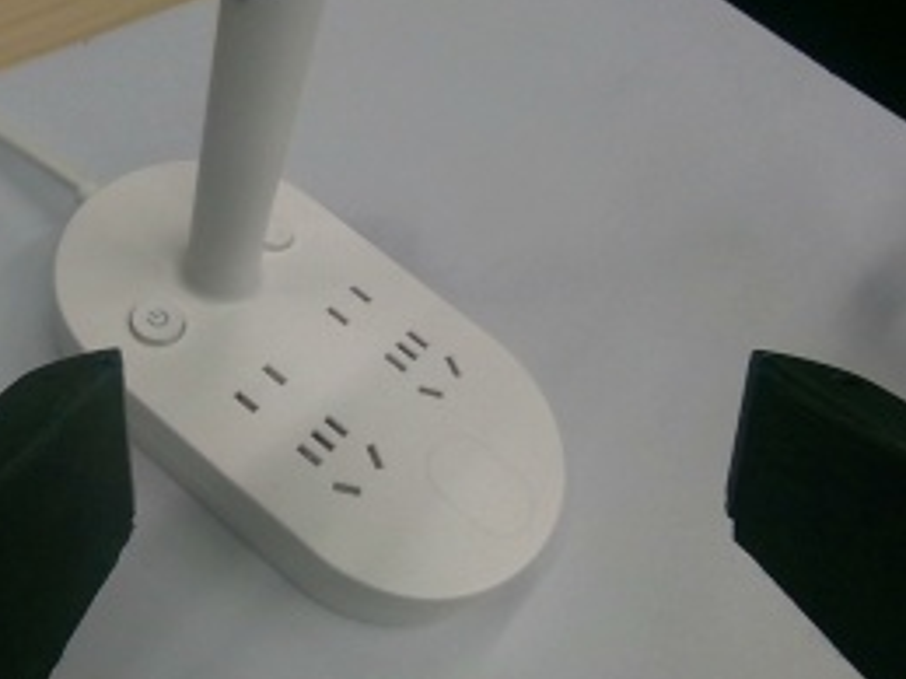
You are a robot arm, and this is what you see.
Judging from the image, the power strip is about 17.3cm long.
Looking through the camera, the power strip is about 22.6cm away.
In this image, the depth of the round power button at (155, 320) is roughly 22.5cm.
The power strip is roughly 10.0cm across.
